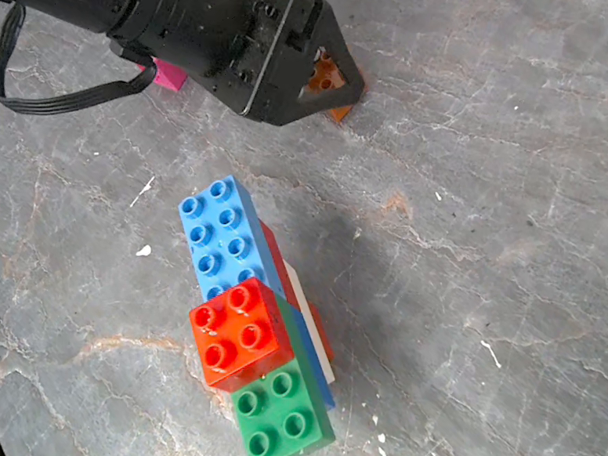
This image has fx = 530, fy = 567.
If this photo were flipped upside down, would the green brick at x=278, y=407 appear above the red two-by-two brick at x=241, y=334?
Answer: Yes.
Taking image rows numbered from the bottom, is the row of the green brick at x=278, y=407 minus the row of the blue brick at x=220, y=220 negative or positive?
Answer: Negative.
